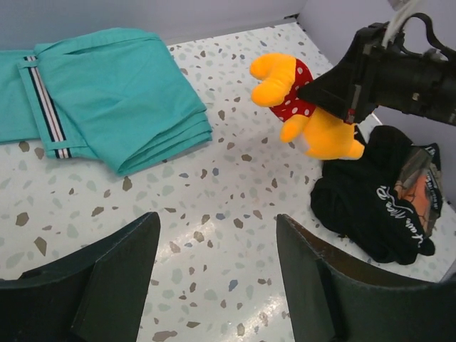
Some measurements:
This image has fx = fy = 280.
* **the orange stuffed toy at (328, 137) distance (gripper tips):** 0.29 m
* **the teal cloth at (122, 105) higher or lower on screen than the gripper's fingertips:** higher
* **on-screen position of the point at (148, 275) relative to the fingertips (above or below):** below
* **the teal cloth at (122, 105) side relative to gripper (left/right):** left
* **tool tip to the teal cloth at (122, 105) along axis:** 0.28 m
